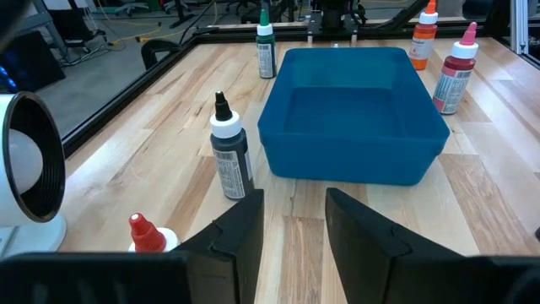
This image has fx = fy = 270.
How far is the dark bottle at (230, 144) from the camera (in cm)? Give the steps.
Actual size ≈ 3.3 cm
Endpoints: (213, 148), (247, 141)
Size in pixels = √((247 - 213)² + (148 - 141)²) = 35 px
Depth = focal length × actual size / size in pixels = 270 × 3.3 / 35 = 25.5 cm
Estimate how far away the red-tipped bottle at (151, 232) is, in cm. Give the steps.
Actual size ≈ 2.3 cm
Endpoints: (131, 232), (174, 232)
Size in pixels = 174 - 131 = 43 px
Depth = focal length × actual size / size in pixels = 270 × 2.3 / 43 = 14.4 cm
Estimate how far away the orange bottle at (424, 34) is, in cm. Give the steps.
Actual size ≈ 3.6 cm
Endpoints: (413, 32), (434, 37)
Size in pixels = √((434 - 413)² + (37 - 32)²) = 22 px
Depth = focal length × actual size / size in pixels = 270 × 3.6 / 22 = 44.2 cm
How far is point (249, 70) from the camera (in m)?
0.58
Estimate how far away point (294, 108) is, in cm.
44.4
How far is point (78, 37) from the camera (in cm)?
341.2
